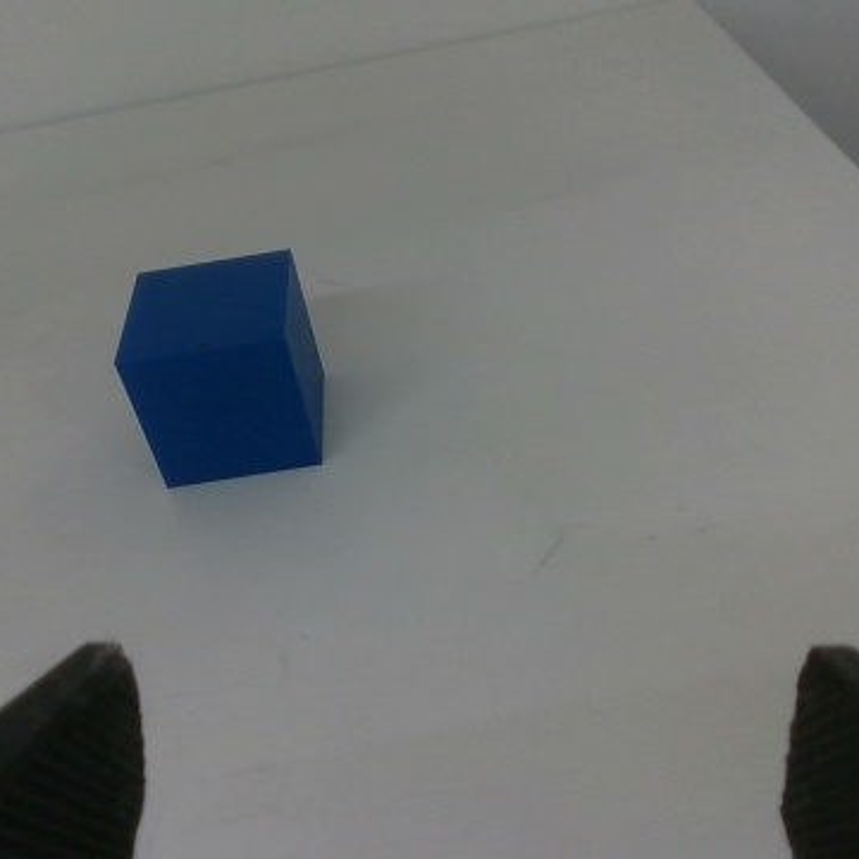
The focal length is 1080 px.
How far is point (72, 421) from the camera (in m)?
0.385
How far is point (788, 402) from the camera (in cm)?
33.2
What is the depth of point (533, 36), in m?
0.601
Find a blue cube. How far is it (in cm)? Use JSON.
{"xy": [215, 361], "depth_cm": 31.4}
